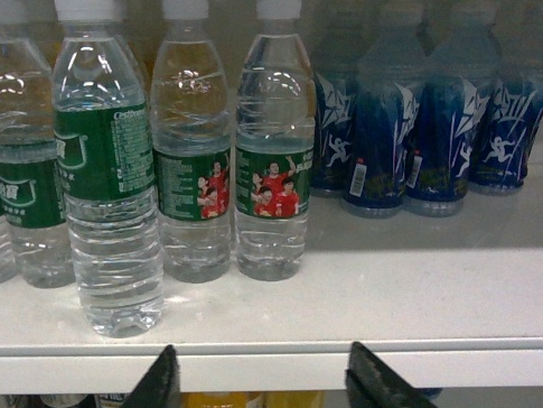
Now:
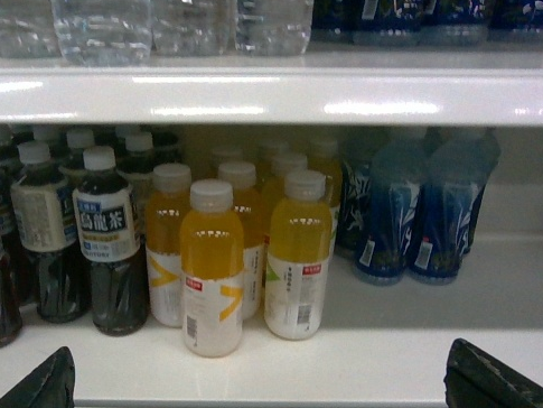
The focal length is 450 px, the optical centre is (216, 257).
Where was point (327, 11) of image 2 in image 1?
[318, 174]
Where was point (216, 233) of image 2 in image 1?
[221, 407]
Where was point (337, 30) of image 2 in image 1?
[327, 191]
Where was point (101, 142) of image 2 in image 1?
hidden
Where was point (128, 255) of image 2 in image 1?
out of view
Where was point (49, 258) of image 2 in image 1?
out of view
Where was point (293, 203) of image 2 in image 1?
hidden
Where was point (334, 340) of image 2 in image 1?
out of view
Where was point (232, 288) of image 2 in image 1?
out of view
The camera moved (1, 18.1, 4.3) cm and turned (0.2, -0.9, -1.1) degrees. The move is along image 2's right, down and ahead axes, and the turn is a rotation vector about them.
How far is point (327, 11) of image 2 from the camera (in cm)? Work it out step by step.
Match in image 1: (318, 174)
Lens distortion: small
Corrected for the turn = (318, 174) rotated by (-0.2, 0.9, 1.1) degrees = (327, 177)
Parallax in y = 177 − 11 = 166 px
Pixels from centre = 177 − 257 = -80 px
Depth = (focal length × move down − pixels from centre × move ahead) ÷ parallax = (450 × 18.1 − (-80) × 4.3) ÷ 166 = (8145 − (-344)) ÷ 166 = 8489 ÷ 166 = 51.1 cm
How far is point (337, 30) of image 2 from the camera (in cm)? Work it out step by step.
Match in image 1: (327, 191)
Lens distortion: small
Corrected for the turn = (327, 191) rotated by (-0.2, 0.9, 1.1) degrees = (336, 195)
Parallax in y = 195 − 30 = 165 px
Pixels from centre = 195 − 257 = -62 px
Depth = (focal length × move down − pixels from centre × move ahead) ÷ parallax = (450 × 18.1 − (-62) × 4.3) ÷ 165 = (8145 − (-266.6)) ÷ 165 = 8411.6 ÷ 165 = 51.0 cm
